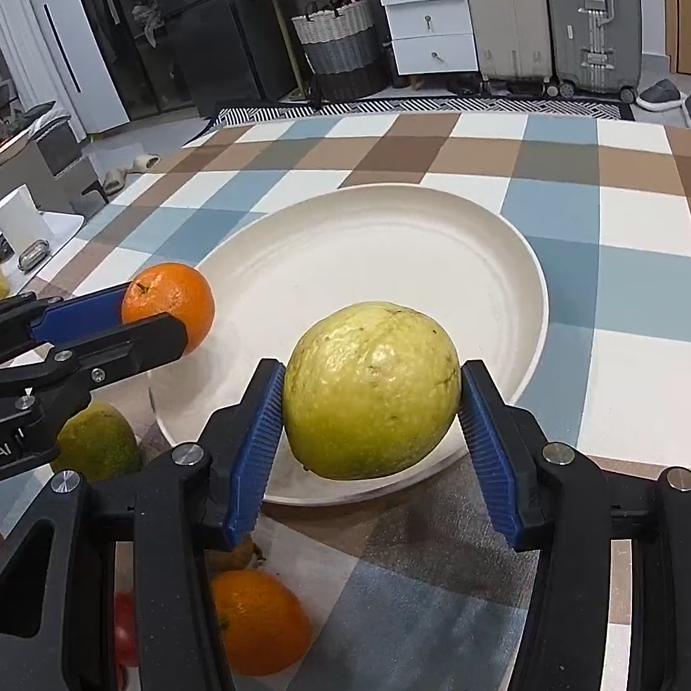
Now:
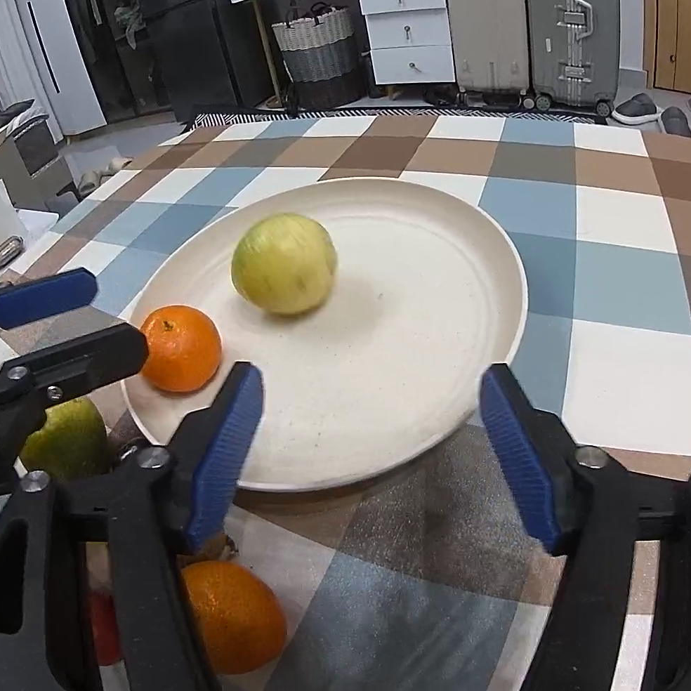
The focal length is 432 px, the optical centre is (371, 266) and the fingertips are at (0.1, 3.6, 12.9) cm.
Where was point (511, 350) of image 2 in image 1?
[532, 362]
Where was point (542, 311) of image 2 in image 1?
[563, 321]
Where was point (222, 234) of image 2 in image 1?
[248, 242]
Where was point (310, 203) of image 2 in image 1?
[334, 210]
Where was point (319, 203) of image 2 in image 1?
[342, 211]
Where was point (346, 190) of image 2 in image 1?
[369, 197]
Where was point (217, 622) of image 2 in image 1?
[243, 628]
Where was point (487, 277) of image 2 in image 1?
[508, 285]
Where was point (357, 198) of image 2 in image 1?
[380, 205]
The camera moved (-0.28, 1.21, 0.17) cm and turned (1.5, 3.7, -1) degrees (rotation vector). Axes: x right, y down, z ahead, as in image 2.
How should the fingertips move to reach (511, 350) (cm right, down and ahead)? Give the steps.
Match in image 1: (532, 362)
Lens distortion: too large to triangulate
Depth ≈ 16.0 cm
Right of the camera ≈ 5.5 cm
Down from the camera ≈ 3.3 cm
From the fingertips = (right, down, depth) − fingertips = (5.5, 3.3, 16.0) − (0.1, 3.6, 12.9) = (5.4, -0.3, 3.1) cm
Would the fingertips close on that exact spot? no
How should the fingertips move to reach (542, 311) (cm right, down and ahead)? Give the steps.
Match in image 1: (563, 321)
Lens distortion: too large to triangulate
Depth ≈ 21.0 cm
Right of the camera ≈ 8.8 cm
Down from the camera ≈ 2.3 cm
From the fingertips = (right, down, depth) − fingertips = (8.8, 2.3, 21.0) − (0.1, 3.6, 12.9) = (8.7, -1.3, 8.1) cm
Would the fingertips close on that exact spot? no
